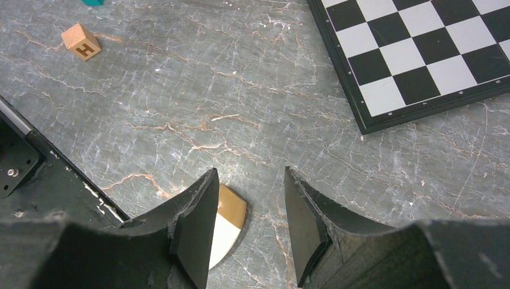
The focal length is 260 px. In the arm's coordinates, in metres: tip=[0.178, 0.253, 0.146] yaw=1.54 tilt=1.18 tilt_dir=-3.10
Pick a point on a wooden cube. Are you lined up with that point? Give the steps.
Wooden cube: at (80, 41)
Going straight down, the gripper lands at: (273, 196)
Error right in the image ≈ -0.247 m
Error up in the image ≈ 0.199 m
Image right, in the arm's axes = (cos(yaw), sin(yaw)) = (cos(1.54), sin(1.54)) = (0.031, 1.000)
Image up, in the arm's axes = (-sin(yaw), cos(yaw)) = (-1.000, 0.031)
Move = error right * image right + error up * image up = -0.247 * (0.031, 1.000) + 0.199 * (-1.000, 0.031) = (-0.207, -0.241) m
Target = tip + move = (0.178, 0.253) + (-0.207, -0.241) = (-0.029, 0.012) m
Length of the move = sqrt((-0.207)^2 + (-0.241)^2) = 0.318 m
Lined up (within 0.02 m)? 0.318 >= 0.02, so no
